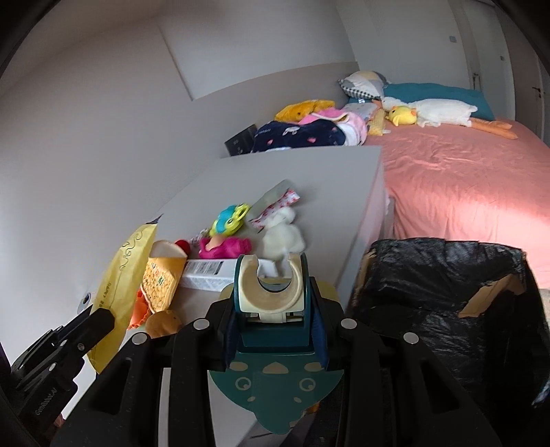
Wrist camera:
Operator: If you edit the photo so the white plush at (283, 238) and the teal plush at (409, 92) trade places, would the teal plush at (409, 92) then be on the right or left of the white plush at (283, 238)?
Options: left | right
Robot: left
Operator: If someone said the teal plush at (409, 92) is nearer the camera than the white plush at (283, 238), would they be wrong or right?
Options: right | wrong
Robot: wrong
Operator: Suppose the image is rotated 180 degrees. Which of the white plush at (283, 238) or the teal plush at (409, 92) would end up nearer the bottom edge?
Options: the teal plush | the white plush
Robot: the teal plush
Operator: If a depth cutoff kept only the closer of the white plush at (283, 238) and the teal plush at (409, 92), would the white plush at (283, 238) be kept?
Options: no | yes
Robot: yes
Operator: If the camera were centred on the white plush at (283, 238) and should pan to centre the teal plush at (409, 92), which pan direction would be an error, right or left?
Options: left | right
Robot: left
